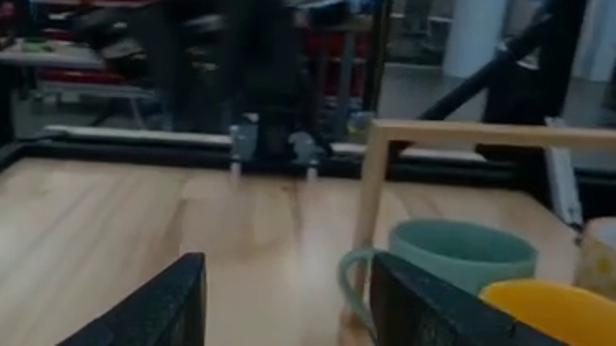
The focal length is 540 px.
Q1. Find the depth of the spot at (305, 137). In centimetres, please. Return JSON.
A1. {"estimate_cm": 77.8}

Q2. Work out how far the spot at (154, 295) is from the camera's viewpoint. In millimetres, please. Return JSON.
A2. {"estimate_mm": 81}

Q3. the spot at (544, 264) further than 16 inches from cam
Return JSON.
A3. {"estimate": true}

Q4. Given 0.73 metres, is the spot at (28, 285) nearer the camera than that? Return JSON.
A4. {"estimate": true}

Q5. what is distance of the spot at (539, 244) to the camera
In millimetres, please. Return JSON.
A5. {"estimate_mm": 639}

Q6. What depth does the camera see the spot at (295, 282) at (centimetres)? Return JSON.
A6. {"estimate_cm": 45.1}

